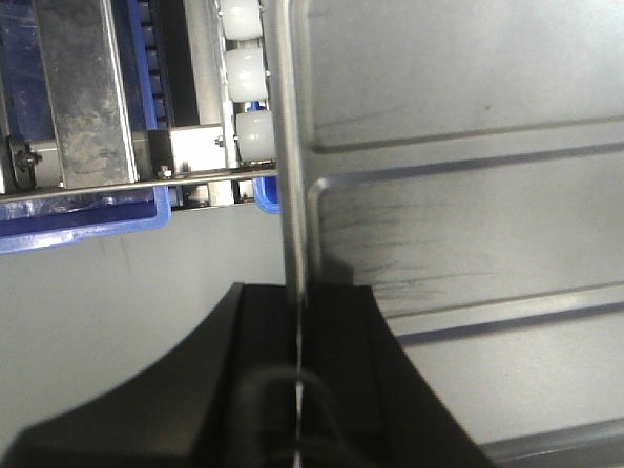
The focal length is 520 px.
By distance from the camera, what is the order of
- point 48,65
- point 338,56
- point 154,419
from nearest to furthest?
point 154,419, point 338,56, point 48,65

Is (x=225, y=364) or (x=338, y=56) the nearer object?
(x=225, y=364)

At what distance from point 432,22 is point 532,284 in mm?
74

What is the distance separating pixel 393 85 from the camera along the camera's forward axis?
0.390ft

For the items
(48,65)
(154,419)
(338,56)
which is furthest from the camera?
(48,65)

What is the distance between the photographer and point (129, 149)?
9.85 inches

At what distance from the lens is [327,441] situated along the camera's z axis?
0.08 meters

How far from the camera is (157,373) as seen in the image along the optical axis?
0.254ft

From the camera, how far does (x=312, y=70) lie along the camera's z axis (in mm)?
113

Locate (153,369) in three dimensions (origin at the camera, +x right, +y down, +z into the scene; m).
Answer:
(-0.024, 0.020, 0.078)

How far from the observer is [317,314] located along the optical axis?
0.338ft

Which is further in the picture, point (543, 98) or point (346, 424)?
point (543, 98)

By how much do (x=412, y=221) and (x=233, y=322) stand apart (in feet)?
0.19

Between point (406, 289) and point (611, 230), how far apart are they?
5.9cm

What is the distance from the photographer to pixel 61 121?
0.24m

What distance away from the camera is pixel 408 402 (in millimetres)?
77

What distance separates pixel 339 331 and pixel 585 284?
0.09 metres

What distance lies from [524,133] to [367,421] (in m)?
0.09

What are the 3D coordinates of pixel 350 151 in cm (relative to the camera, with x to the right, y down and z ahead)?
(0.9, -1.9, 12.2)

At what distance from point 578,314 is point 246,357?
0.10 metres

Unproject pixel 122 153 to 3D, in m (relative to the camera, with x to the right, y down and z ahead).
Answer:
(-0.092, -0.039, 0.249)

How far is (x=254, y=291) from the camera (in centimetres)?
11.1

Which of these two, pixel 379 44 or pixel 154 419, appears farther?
pixel 379 44
